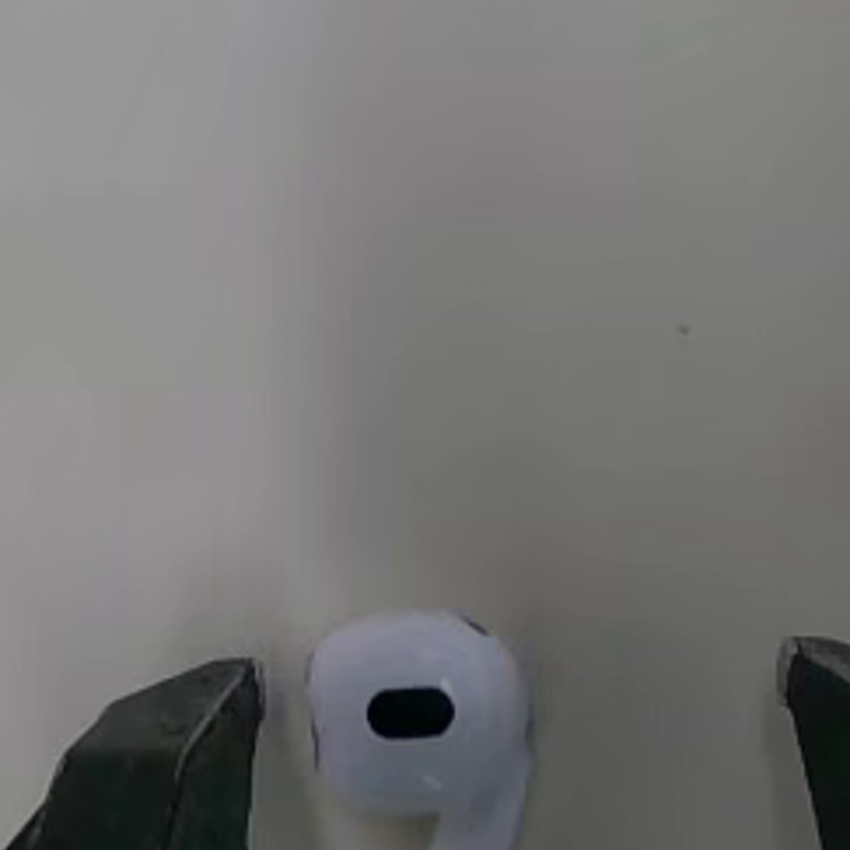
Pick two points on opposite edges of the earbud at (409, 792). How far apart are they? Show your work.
Physical span ≈ 1.5 cm
Opposite edges: (341, 792), (526, 792)
Span in the image = 526 - 341 = 185 px
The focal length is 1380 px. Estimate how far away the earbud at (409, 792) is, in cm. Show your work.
Distance from the camera = focal length * physical span / span in the image = 1380 * 1.5 / 185 = 11.2 cm
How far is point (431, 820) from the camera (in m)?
0.109
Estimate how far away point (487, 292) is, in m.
0.102
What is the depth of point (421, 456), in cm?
10.4
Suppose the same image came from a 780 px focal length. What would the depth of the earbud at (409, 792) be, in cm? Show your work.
Distance from the camera = focal length * physical span / span in the image = 780 * 1.5 / 185 = 6.3 cm
